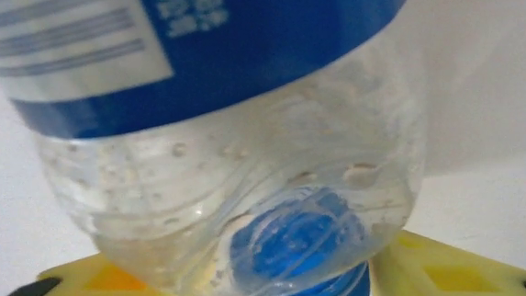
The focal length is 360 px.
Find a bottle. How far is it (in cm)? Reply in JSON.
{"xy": [208, 63], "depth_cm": 5.7}
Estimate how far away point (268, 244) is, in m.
0.065
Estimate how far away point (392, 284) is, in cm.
7.1
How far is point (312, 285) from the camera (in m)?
0.070
